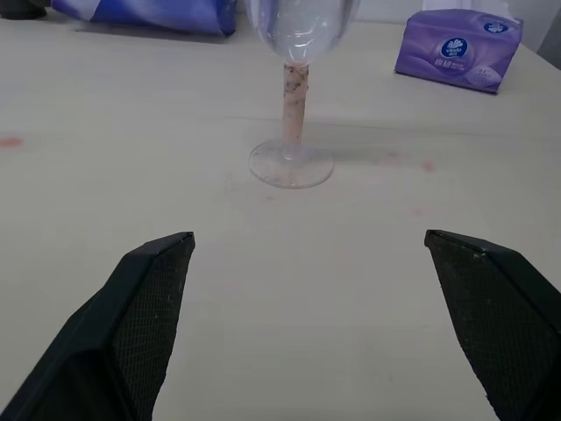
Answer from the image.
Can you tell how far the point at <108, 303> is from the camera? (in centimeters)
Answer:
6.4 centimeters.
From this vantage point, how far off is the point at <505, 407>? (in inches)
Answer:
Somewhere near 2.7 inches.
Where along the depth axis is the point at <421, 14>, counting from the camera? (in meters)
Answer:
I'd say 0.440 meters.
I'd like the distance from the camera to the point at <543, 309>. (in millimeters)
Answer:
About 62 millimeters.
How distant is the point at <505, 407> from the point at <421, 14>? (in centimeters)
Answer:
My estimate is 49.3 centimeters.
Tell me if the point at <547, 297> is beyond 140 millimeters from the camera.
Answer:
no
